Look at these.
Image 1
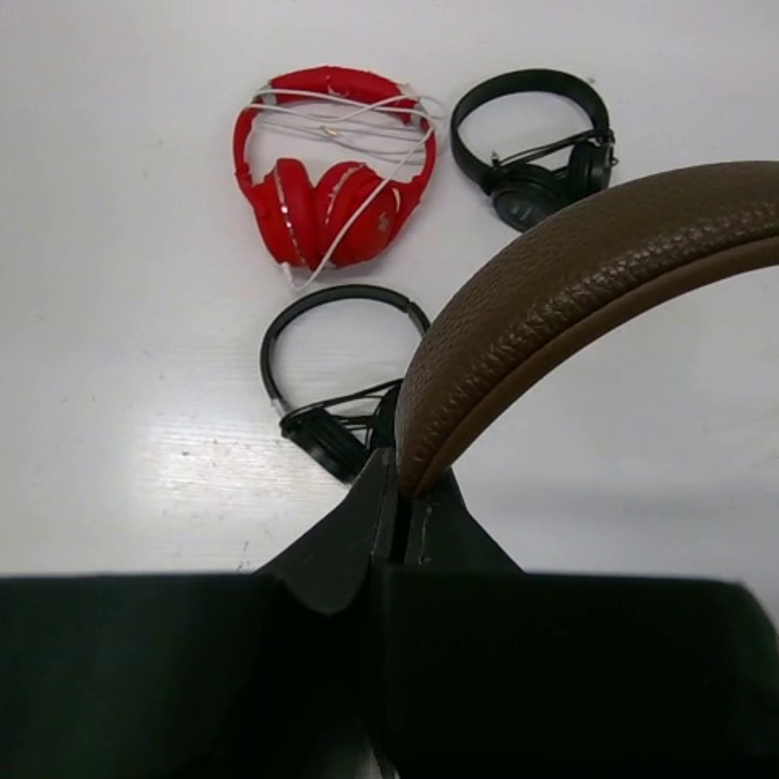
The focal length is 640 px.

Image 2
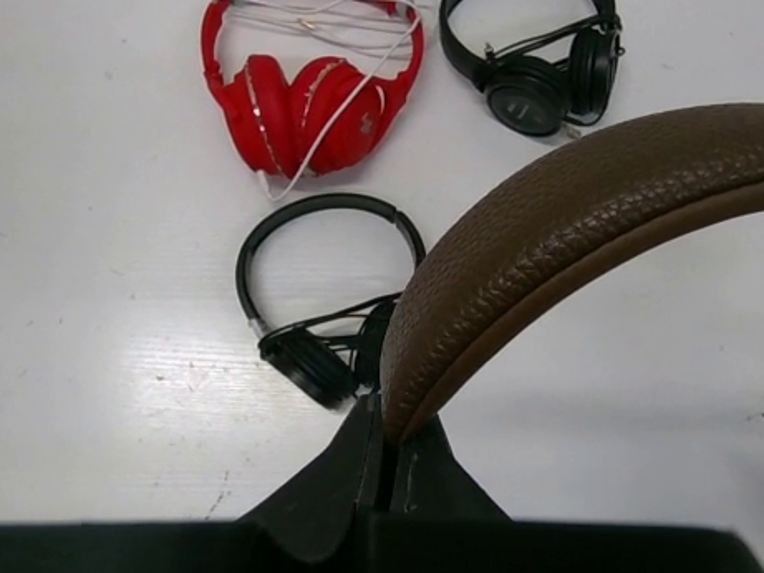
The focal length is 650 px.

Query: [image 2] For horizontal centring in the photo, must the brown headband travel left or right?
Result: Left.
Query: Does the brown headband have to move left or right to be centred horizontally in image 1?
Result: Left.
